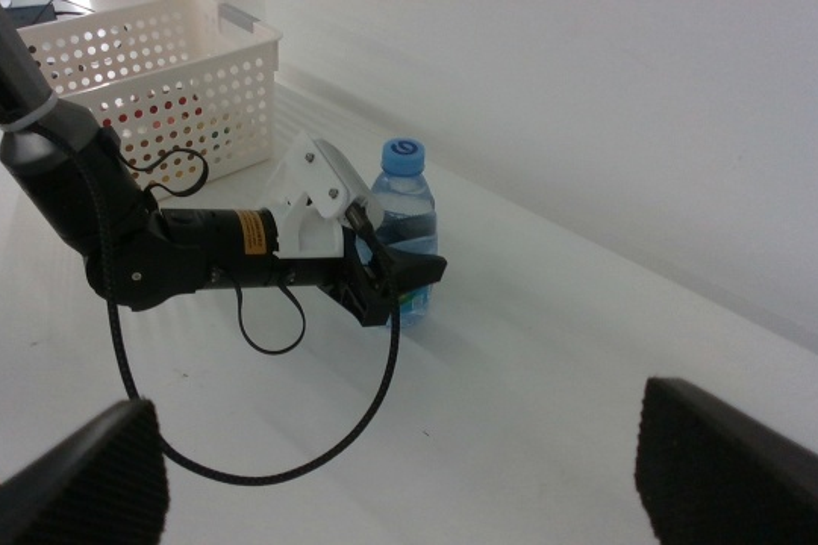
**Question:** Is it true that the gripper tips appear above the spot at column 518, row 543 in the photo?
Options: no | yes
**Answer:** yes

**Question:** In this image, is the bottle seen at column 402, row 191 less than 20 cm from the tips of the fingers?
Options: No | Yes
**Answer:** No

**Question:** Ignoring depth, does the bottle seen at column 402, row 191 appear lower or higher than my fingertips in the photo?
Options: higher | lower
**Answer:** higher

